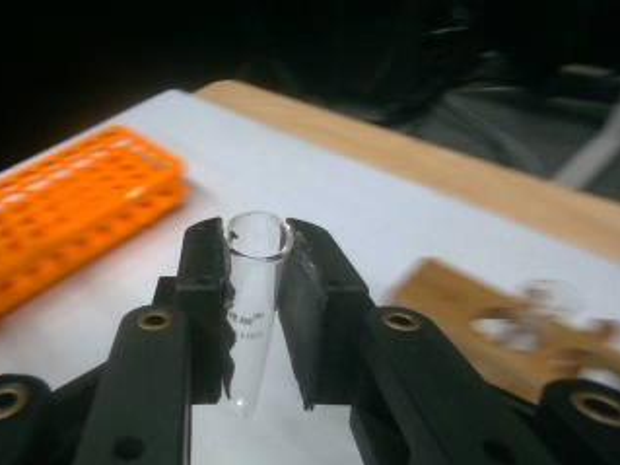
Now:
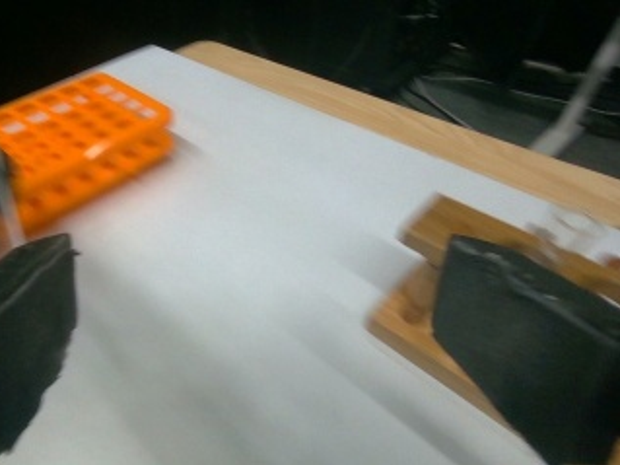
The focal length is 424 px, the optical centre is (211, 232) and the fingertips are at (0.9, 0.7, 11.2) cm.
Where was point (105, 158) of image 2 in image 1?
[121, 211]
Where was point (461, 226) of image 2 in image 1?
[447, 292]
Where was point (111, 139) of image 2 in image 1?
[128, 191]
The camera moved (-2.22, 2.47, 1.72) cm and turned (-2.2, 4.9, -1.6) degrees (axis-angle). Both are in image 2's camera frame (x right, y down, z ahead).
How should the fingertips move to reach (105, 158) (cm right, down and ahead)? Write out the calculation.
Match in image 1: (121, 211)
Lens distortion: small
Without the rotation = (121, 211) rotated by (2.2, -4.9, 1.6) degrees = (83, 191)
Parallax in y = 191 - 158 = 33 px
Pixels from centre = 191 - 232 = -41 px
Depth = (focal length · move down - pixels from centre · move ahead) / parallax = (424 · 2.47 - (-41) · 1.72) / 33 = (1047.28 - (-70.52)) / 33 = 1117.8 / 33 = 33.9 cm
Right of the camera = (x - centre x) · depth / focal length = (105 - 211) · 33.9 / 424 = -8.5 cm
Down from the camera = (y - centre y) · depth / focal length = (158 - 232) · 33.9 / 424 = -5.9 cm
Offset = (right, down, depth) - fingertips = (-8.5, -5.9, 33.9) - (0.9, 0.7, 11.2) = (-9.4, -6.6, 22.7) cm
If I closed now, would that point be between the fingertips? no
